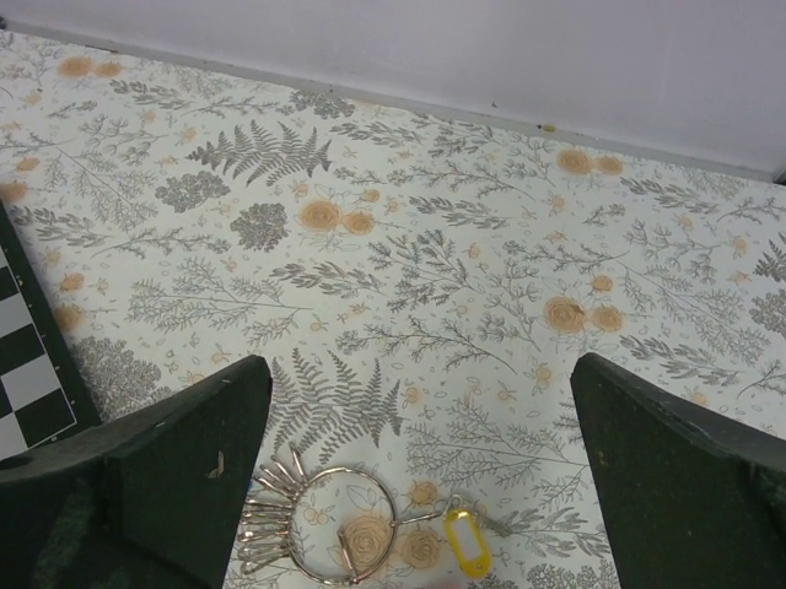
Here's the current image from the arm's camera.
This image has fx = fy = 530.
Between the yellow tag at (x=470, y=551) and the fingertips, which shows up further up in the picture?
In the picture, the fingertips appear further up.
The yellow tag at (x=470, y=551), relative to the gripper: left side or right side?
My answer: right.
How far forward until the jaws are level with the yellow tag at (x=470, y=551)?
Something like 2.7 cm.
